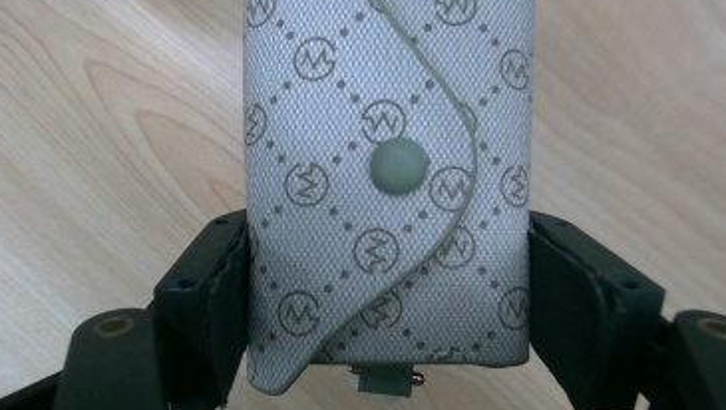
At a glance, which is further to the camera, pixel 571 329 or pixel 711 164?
pixel 711 164

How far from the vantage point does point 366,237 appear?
0.076 metres

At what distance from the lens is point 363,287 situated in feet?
0.251

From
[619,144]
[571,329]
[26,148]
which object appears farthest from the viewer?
[619,144]

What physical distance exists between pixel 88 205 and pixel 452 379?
6.17 inches

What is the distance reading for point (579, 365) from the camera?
0.071m

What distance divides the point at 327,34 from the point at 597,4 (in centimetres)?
16.2

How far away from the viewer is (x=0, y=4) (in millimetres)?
164

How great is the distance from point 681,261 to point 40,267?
255mm

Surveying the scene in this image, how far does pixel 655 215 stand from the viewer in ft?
0.598

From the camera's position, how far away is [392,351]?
0.079m

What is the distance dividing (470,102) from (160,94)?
136 millimetres

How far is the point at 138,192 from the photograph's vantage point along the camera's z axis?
6.46 inches

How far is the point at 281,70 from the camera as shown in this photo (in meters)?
0.074

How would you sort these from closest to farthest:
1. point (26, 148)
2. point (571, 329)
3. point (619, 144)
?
point (571, 329) → point (26, 148) → point (619, 144)

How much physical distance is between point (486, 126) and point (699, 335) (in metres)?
0.044

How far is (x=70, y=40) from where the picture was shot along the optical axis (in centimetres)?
16.5

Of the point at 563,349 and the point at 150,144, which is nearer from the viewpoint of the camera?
the point at 563,349

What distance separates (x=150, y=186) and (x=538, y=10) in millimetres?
173

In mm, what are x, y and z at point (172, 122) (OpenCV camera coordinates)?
(-75, -32, 167)

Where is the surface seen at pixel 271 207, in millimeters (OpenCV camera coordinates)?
(-16, 1, 77)

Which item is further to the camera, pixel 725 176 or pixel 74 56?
pixel 725 176

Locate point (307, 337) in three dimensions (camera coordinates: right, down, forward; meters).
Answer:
(-0.010, 0.024, 0.078)
